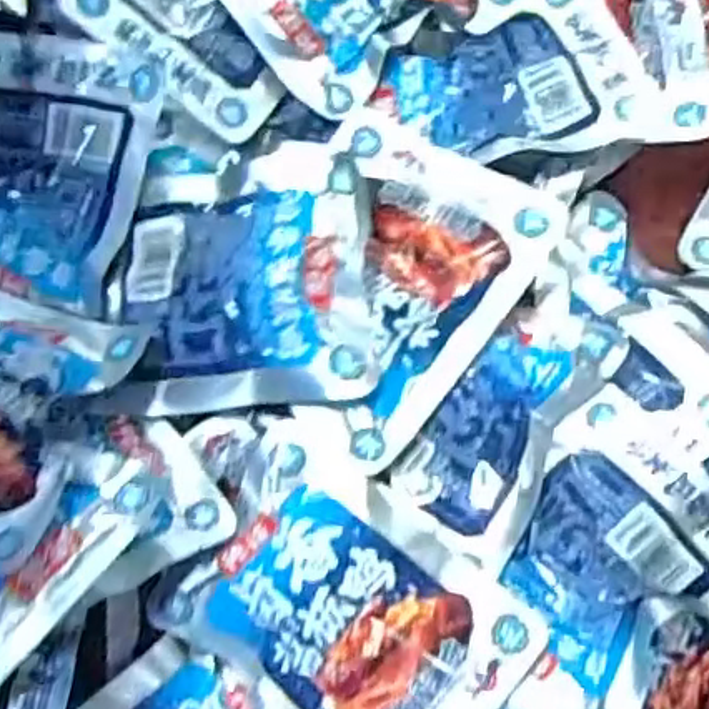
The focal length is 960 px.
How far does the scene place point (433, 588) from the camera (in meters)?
0.358

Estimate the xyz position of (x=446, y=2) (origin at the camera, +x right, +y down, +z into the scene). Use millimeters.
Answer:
(40, -155, 437)

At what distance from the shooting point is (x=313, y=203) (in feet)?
1.210

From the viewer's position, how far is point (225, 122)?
0.427m

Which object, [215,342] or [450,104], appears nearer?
[215,342]

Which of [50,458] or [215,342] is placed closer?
[50,458]

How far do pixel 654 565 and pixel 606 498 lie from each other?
0.100 feet

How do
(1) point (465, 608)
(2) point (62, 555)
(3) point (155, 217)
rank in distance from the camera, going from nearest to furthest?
1. (2) point (62, 555)
2. (1) point (465, 608)
3. (3) point (155, 217)

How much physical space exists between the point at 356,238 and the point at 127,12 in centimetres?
15.6

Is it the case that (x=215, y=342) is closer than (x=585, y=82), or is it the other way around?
(x=215, y=342)

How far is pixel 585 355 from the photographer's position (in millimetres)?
383

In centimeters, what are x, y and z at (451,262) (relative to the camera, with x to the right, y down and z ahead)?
(3.8, -3.6, 38.3)

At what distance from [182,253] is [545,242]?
0.463 feet

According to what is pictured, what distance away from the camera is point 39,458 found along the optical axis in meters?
0.333

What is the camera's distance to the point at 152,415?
14.99 inches

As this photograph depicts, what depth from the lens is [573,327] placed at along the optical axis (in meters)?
0.389

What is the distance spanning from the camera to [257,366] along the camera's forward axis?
0.369 m

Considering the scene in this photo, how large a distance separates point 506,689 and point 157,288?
0.204 meters

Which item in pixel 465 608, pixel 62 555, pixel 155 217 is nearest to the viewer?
pixel 62 555

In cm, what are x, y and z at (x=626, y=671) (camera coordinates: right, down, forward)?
(10.1, 11.8, 35.7)

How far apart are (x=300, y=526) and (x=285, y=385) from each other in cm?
5.4

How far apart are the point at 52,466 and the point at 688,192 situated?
0.311 metres

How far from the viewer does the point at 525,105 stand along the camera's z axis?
0.418 meters
